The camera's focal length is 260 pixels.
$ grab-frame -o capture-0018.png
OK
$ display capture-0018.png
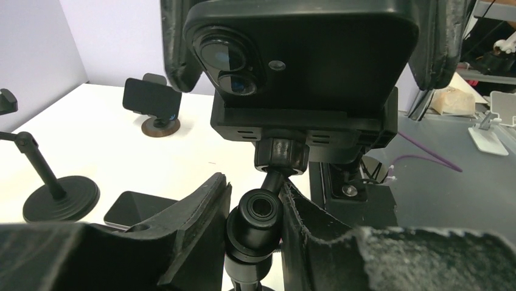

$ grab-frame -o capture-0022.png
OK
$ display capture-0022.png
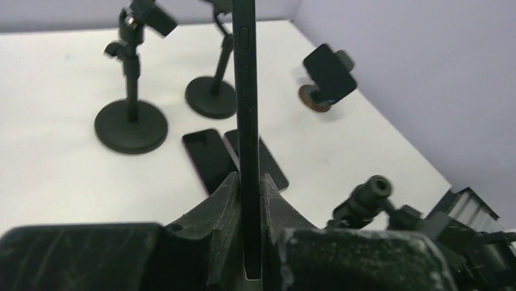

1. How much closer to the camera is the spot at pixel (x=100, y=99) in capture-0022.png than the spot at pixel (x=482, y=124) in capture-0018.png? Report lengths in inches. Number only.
10.2
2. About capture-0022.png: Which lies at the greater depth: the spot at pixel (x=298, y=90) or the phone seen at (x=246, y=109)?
spot at pixel (x=298, y=90)
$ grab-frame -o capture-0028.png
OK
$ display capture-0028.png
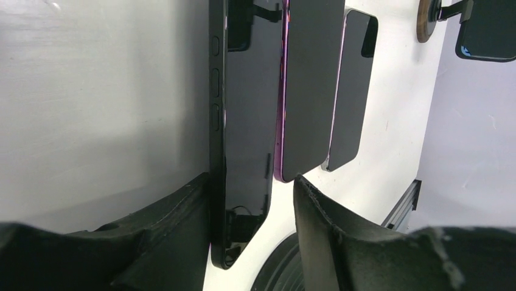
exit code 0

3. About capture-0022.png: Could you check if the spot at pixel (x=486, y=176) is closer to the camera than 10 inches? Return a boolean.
false
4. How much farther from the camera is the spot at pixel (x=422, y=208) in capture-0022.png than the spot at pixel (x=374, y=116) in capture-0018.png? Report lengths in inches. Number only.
18.1
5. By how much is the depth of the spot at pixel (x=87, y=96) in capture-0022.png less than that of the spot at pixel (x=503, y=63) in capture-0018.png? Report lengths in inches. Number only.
26.5
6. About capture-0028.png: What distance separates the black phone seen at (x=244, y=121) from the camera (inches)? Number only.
5.3
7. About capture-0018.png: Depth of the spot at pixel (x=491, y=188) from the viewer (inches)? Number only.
22.3
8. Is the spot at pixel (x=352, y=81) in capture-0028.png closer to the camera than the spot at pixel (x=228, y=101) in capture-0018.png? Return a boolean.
false
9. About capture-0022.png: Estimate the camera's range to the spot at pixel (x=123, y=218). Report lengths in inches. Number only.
14.2
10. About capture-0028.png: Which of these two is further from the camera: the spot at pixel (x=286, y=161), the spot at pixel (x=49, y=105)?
spot at pixel (x=286, y=161)
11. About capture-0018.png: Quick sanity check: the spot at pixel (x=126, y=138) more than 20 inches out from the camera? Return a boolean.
true
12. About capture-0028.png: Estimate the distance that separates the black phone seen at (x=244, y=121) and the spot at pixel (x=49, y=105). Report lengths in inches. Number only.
3.1
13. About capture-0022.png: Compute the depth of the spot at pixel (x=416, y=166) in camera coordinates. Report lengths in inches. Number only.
26.2
